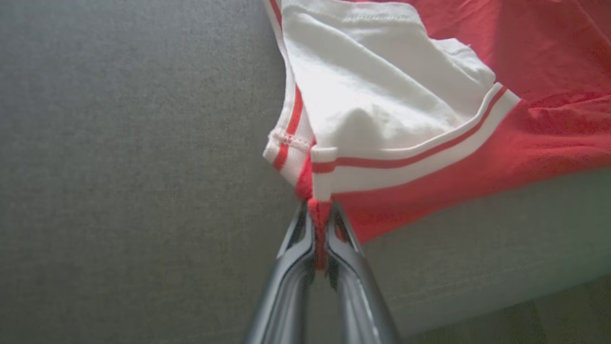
Depth to the white sleeve at pixel (374, 86), please. Reply in plain English.
It's about 13.5 cm away.
Work out how far the surface at (319, 333) is from the camera's viewpoint. Reply in plain English.
Estimated at 13.9 cm.
Estimate the distance that separates the white sleeve at pixel (374, 86) and the surface at (430, 119). Reply in plain English.
Estimated: 3.3 cm.
Is it more than 7 cm from the camera to the surface at (409, 328)? Return a boolean.
true
Looking at this photo, what's the depth of the surface at (153, 319)? Reply in plain English.
Maybe 11.9 cm.
